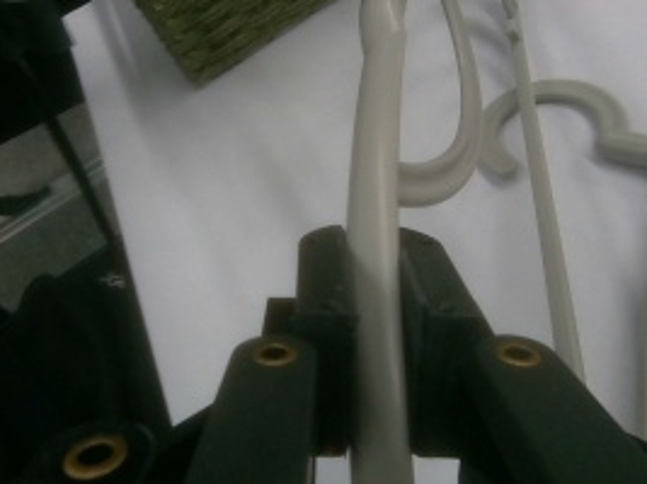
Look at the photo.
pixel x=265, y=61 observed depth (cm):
33.9
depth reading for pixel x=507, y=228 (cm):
22.6
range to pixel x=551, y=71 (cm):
26.2
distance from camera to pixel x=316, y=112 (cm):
30.0
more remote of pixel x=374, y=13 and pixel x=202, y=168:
pixel x=202, y=168
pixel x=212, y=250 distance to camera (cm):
27.5
